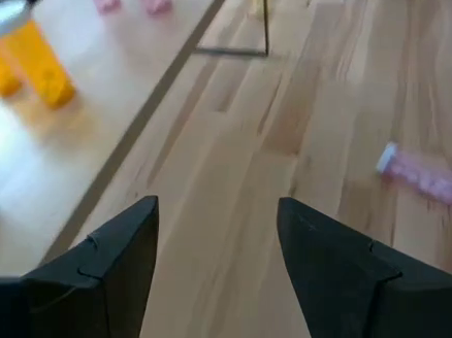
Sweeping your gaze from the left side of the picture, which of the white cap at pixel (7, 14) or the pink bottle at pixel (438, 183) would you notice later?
The pink bottle.
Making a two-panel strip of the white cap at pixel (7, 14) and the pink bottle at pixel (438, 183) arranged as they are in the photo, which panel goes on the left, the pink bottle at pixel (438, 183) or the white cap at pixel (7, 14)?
The white cap.
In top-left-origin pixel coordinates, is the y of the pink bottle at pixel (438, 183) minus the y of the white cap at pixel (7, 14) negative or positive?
Positive.
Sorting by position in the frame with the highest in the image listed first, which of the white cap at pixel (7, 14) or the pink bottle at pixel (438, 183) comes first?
The white cap.
